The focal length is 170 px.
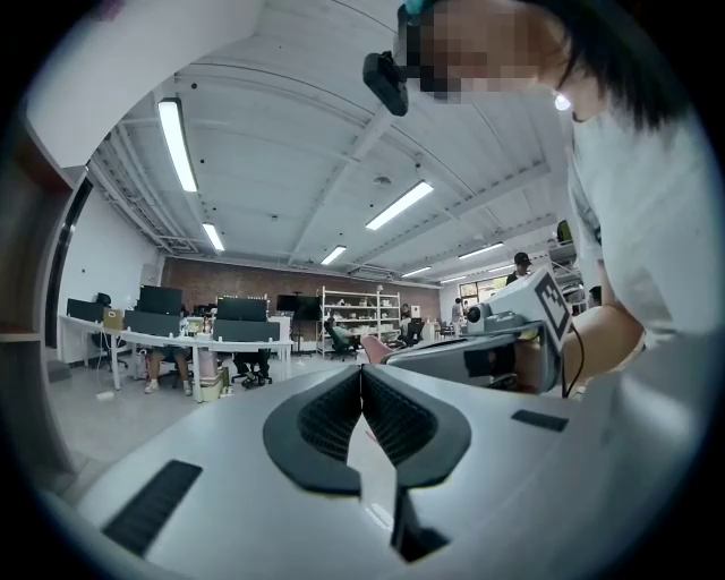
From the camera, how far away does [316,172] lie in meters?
1.890

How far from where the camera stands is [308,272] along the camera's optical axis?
454.6 cm

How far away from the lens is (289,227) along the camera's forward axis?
3.094 m

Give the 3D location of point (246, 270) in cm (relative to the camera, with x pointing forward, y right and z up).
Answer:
(390.1, -287.7, 39.8)

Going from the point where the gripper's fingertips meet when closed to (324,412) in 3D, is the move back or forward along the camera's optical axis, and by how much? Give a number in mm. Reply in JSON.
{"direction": "back", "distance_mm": 37}

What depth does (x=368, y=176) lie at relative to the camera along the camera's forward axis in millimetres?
1982

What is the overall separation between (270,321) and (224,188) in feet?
6.544

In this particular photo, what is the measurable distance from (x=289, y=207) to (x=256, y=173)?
2.658ft

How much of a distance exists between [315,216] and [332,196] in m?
0.568

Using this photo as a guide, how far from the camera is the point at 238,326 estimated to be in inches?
66.10

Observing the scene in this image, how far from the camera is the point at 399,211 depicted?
210.9 centimetres

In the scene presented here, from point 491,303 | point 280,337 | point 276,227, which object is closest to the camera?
point 491,303

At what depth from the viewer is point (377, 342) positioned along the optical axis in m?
1.900

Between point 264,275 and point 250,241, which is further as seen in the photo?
point 264,275

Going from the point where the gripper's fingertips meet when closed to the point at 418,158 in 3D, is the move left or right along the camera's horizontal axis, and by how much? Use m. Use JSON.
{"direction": "right", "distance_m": 0.697}

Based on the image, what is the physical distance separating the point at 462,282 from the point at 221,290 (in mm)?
6524

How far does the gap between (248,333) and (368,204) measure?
2.482m

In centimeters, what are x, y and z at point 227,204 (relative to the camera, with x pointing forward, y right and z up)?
(218.5, -211.6, 131.0)

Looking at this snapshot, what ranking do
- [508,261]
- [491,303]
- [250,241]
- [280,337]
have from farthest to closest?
[508,261] > [250,241] > [280,337] > [491,303]

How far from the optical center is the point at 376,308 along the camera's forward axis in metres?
4.659

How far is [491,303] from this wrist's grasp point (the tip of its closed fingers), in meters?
0.138

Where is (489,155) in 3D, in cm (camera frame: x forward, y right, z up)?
(145.7, 159.9, 158.7)

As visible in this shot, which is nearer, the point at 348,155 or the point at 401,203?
the point at 348,155

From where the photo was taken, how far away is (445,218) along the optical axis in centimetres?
272.6

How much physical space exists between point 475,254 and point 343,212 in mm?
3270

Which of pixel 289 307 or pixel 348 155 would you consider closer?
pixel 348 155

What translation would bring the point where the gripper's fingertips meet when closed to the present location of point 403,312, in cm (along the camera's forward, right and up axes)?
(451.5, 125.2, -68.5)
